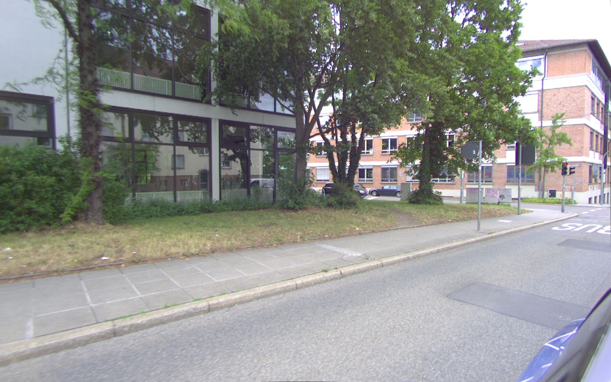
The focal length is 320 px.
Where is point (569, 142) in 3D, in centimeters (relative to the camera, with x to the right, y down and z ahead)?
(2742, -441, 3230)

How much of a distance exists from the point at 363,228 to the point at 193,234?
479cm

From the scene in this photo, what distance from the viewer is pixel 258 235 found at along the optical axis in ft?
24.2

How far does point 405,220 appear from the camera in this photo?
11855mm

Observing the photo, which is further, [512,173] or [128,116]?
[512,173]

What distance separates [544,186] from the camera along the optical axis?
33.3m

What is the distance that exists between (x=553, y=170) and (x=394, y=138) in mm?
20003

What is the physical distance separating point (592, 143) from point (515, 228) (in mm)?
32201

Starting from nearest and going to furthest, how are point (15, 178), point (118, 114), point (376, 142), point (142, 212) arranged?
1. point (15, 178)
2. point (142, 212)
3. point (118, 114)
4. point (376, 142)

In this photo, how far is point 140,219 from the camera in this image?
30.9 feet

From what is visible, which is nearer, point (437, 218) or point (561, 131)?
point (437, 218)

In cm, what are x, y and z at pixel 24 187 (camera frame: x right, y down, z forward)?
(-544, 0, 619)

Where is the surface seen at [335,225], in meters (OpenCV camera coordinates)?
(1.00, 1.08, 9.29)

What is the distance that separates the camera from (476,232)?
9962mm

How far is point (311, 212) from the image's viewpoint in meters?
11.6

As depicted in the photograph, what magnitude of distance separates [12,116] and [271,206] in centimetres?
1008

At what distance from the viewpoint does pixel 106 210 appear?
735cm

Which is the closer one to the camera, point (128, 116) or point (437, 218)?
point (128, 116)

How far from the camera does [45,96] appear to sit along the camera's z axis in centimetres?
917

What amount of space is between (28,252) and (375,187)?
114 feet

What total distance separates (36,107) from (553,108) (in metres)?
41.8

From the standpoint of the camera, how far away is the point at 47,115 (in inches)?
364

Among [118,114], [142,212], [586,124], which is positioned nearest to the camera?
[142,212]
